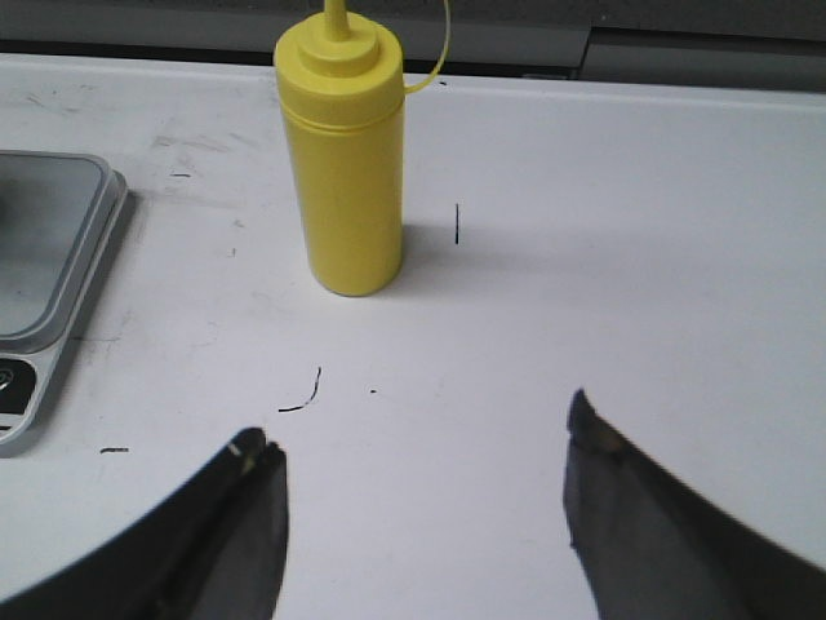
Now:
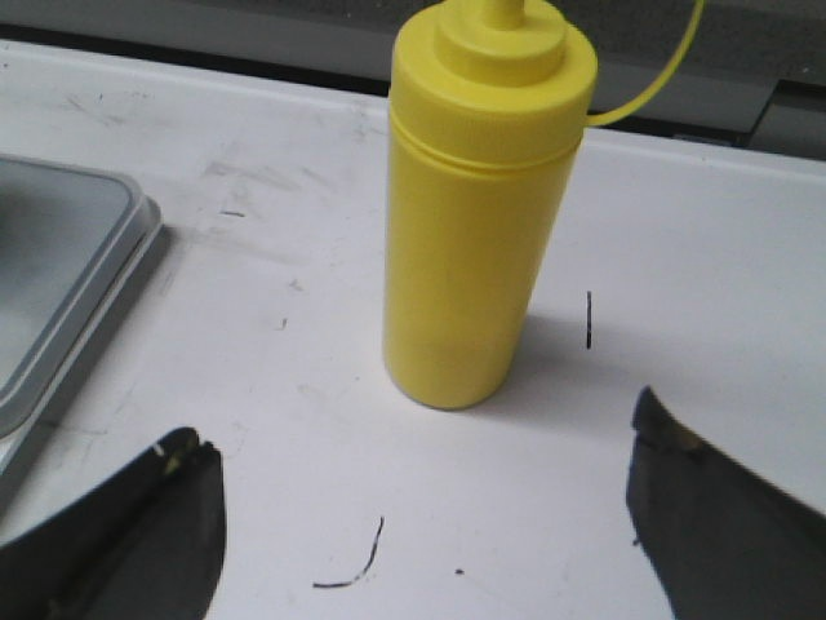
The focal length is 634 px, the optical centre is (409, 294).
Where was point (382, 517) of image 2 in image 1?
[319, 367]
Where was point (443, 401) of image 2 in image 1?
[355, 290]
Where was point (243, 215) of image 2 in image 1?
[189, 175]
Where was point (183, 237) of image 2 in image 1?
[145, 197]
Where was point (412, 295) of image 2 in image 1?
[317, 215]
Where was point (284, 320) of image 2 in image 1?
[233, 250]
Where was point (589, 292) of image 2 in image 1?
[457, 204]
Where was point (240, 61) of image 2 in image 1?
[165, 48]
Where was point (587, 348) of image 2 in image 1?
[456, 243]
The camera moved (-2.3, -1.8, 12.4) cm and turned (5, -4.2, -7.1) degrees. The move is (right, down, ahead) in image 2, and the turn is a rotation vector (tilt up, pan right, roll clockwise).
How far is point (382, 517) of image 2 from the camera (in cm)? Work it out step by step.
Match in image 1: (319, 367)
Lens distortion: small
With the camera's turn undone = (319, 367) rotated by (-5, 4.2, 7.1) degrees = (353, 414)
Shift in y = 414 - 517 = -103 px
Pixels from centre = 414 - 294 = 120 px
Depth = (focal length * move down - pixels from centre * move ahead) / shift = (634 * (-1.8) - 120 * 12.4) / (-103) = (-1141.2 - 1488) / (-103) = -2629.2 / (-103) = 25.5 cm
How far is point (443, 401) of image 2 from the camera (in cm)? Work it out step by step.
Match in image 1: (355, 290)
Lens distortion: small
With the camera's turn undone = (355, 290) rotated by (-5, 4.2, 7.1) degrees = (399, 341)
Shift in y = 341 - 401 = -60 px
Pixels from centre = 341 - 294 = 47 px
Depth = (focal length * move down - pixels from centre * move ahead) / shift = (634 * (-1.8) - 47 * 12.4) / (-60) = (-1141.2 - 582.8) / (-60) = -1724 / (-60) = 28.7 cm
